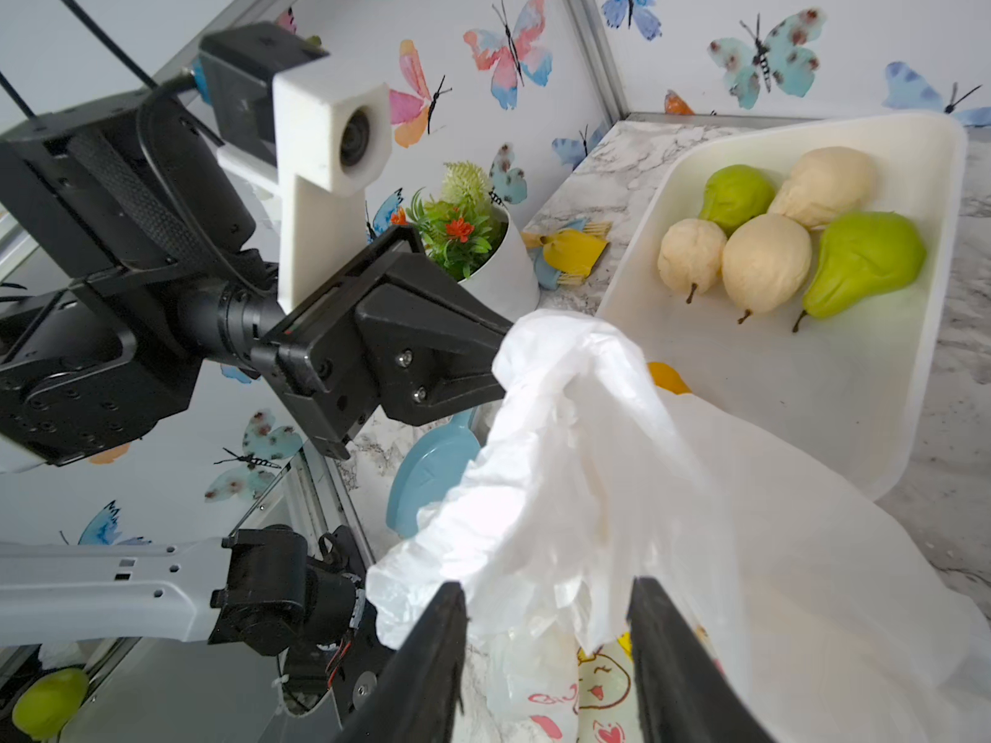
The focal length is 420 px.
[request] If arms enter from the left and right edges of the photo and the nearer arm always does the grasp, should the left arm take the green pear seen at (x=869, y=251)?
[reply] no
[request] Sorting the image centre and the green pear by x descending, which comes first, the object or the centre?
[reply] the object
